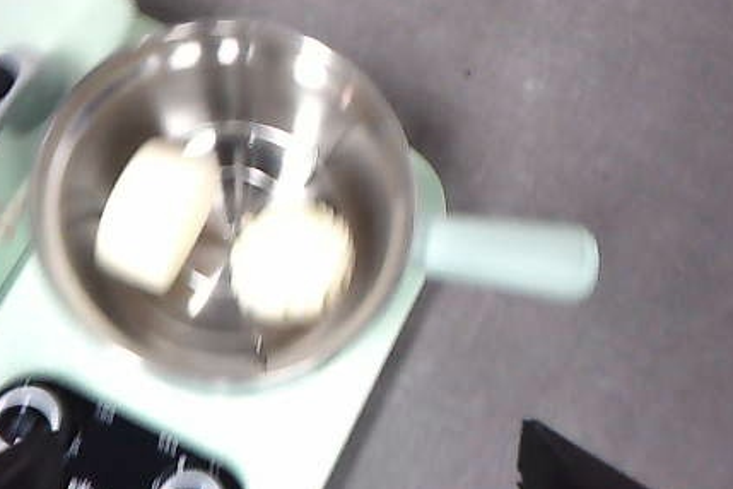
The smooth cream block near (151, 212) is positioned to the gripper's left.
Compared with the jaws, the pot near (221, 200) is off to the left.
The approach-axis offset between the TCP and the smooth cream block near (151, 212) is 7.7 inches.
